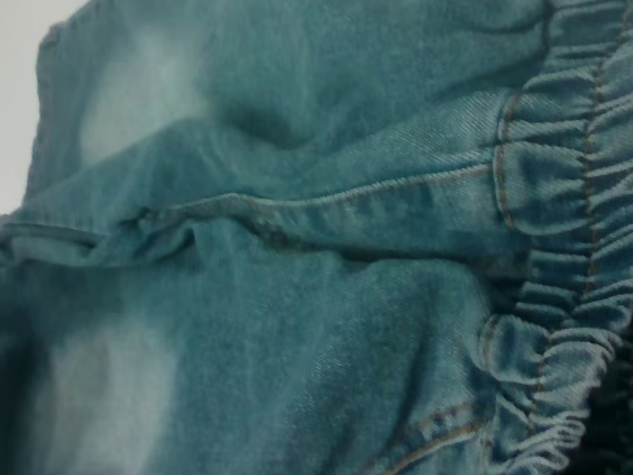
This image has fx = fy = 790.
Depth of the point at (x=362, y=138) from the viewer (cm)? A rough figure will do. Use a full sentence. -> The depth of the point at (x=362, y=138) is 28cm.
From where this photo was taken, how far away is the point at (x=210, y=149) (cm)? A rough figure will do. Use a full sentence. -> The point at (x=210, y=149) appears at a camera distance of 35cm.
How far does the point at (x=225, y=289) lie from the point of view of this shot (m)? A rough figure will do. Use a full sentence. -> Relative to the camera, the point at (x=225, y=289) sits at a depth of 0.35m.
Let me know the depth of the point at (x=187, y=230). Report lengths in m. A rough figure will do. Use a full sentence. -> The estimated depth of the point at (x=187, y=230) from the camera is 0.38m.
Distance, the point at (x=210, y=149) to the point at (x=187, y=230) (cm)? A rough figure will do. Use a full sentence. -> The distance of the point at (x=210, y=149) from the point at (x=187, y=230) is about 5cm.
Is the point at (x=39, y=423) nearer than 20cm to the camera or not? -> Nope
